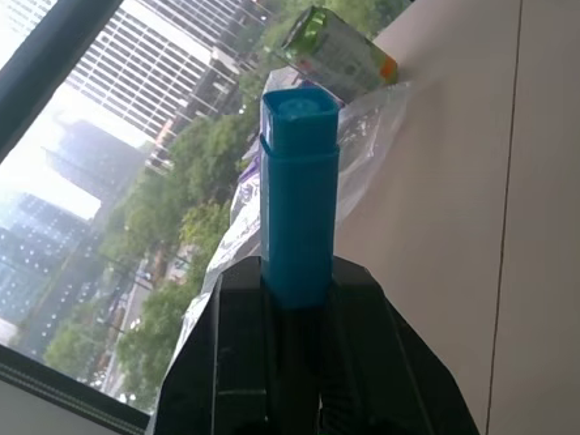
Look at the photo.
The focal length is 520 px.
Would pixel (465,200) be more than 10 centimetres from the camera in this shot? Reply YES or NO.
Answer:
YES
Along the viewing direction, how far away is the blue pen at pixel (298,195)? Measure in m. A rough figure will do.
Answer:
Its depth is about 0.07 metres.
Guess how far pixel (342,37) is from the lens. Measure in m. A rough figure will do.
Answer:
That's 0.48 metres.
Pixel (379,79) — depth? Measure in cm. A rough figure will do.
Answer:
Roughly 50 centimetres from the viewpoint.
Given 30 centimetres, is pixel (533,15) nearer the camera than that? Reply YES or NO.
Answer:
NO
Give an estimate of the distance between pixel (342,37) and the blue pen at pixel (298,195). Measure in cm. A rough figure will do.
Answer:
Approximately 44 centimetres.
